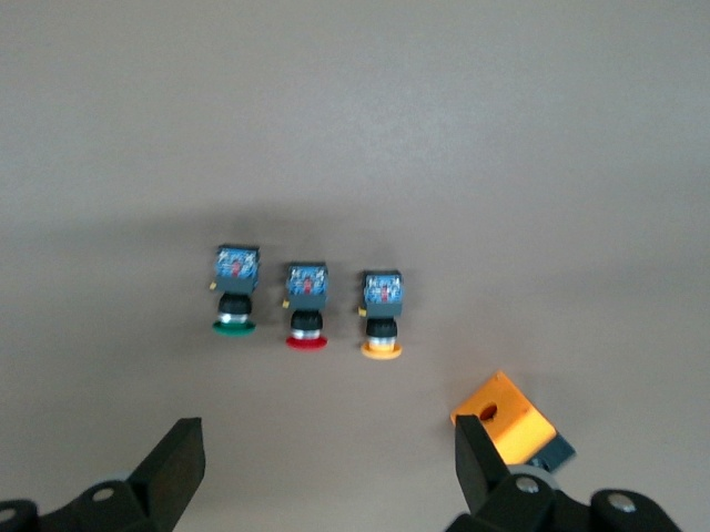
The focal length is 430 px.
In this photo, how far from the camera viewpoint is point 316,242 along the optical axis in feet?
1.303

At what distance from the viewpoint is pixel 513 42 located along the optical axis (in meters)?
0.367

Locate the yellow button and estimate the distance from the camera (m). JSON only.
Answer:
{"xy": [382, 316], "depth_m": 0.387}

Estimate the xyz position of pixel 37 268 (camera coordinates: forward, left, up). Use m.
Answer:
(0.380, 0.287, -0.001)

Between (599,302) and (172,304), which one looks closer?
(172,304)

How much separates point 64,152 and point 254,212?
165mm

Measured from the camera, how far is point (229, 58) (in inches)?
13.92

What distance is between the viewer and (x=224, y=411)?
1.394 feet

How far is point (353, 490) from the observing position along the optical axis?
45.7 centimetres

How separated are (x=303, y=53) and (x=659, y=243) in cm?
38.1

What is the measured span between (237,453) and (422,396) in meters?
0.197

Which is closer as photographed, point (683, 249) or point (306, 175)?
point (306, 175)

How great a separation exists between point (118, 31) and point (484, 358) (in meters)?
0.438

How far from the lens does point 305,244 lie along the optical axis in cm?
39.7

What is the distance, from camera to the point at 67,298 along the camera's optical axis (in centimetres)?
38.9

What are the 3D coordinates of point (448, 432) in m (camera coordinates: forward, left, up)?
(0.450, -0.096, -0.174)

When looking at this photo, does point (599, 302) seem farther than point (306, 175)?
Yes

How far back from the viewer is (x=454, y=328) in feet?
1.394
